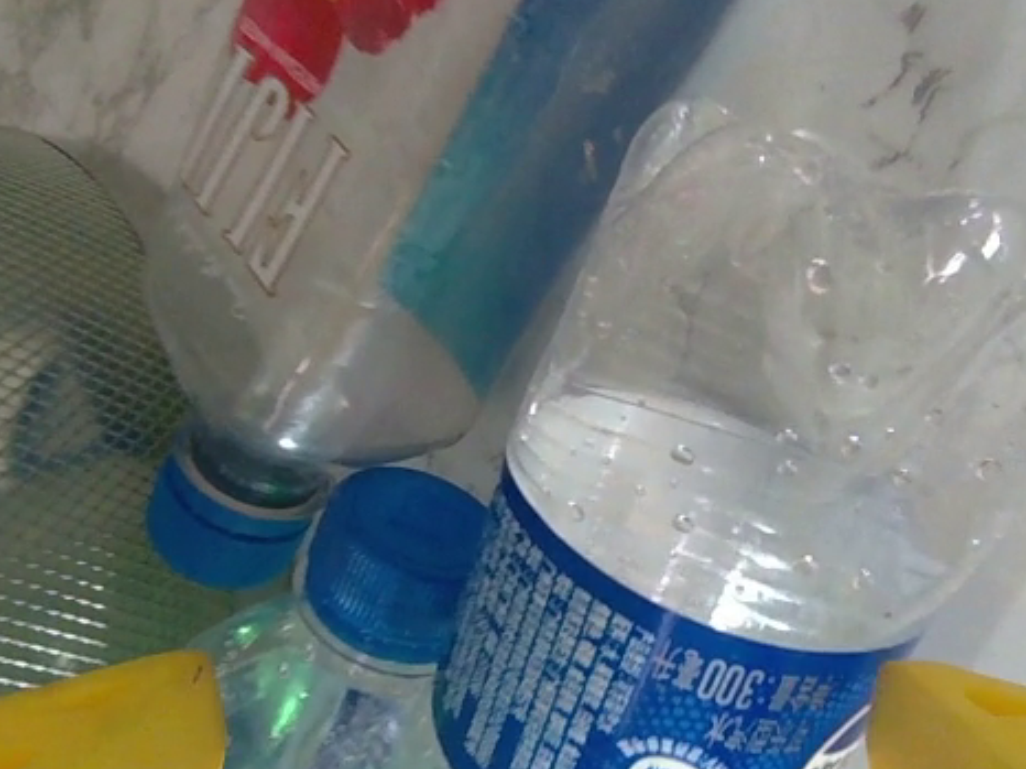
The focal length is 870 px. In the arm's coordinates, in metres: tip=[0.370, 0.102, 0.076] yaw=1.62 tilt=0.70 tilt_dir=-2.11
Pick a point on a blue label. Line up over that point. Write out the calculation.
Blue label: at (685, 699)
Where the gripper would land: (566, 691)
Offset right in the image: about 0.014 m
Offset up in the image: about 0.002 m
Image right, in the arm's axes = (cos(yaw), sin(yaw)) = (cos(1.62), sin(1.62)) = (-0.049, 0.999)
Image up, in the arm's axes = (-sin(yaw), cos(yaw)) = (-0.999, -0.049)
Move = offset right * image right + offset up * image up = 0.014 * (-0.049, 0.999) + 0.002 * (-0.999, -0.049) = (-0.003, 0.014) m
Target = tip + move = (0.370, 0.102) + (-0.003, 0.014) = (0.367, 0.116) m
Distance to move = sqrt((-0.003)^2 + 0.014^2) = 0.014 m
Lined up to begin with (within 0.02 m)? 0.014 < 0.02, so yes
